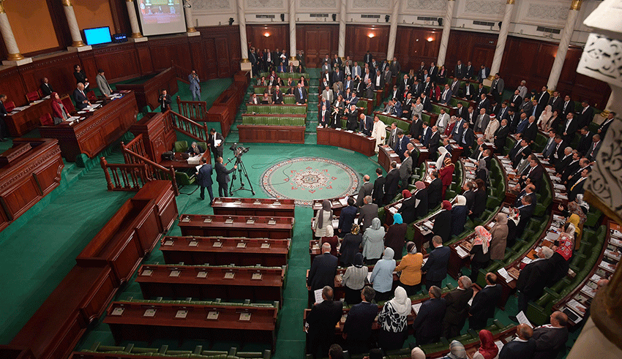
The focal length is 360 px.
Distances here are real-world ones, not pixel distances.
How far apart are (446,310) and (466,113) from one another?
357 inches

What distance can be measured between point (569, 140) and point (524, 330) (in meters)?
8.83

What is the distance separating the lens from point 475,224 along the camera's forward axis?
788 centimetres

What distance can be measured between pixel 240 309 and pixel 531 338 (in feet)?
12.6

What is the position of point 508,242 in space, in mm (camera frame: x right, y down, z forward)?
(4056, 1290, 7426)

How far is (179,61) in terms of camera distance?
56.2 ft

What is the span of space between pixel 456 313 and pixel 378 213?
3.67 meters

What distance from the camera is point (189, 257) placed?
710cm

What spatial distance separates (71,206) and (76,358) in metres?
4.66

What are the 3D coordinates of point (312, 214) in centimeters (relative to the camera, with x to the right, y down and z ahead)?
(5, 93, 957)

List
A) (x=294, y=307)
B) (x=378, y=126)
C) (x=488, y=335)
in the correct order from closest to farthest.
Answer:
1. (x=488, y=335)
2. (x=294, y=307)
3. (x=378, y=126)

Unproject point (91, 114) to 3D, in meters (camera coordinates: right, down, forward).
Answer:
(-6.10, -1.81, 10.05)

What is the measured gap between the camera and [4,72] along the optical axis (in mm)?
10039

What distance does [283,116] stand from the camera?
13984 millimetres

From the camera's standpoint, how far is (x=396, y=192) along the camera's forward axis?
382 inches

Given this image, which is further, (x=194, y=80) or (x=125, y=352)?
(x=194, y=80)

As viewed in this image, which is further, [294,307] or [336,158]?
[336,158]

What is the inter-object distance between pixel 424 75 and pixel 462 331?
13181mm

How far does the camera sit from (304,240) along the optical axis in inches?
332

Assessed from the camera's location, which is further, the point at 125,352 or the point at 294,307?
the point at 294,307

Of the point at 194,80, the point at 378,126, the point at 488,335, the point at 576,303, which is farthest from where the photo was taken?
the point at 194,80

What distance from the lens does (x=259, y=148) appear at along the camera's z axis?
13.6m

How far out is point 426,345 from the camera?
480cm
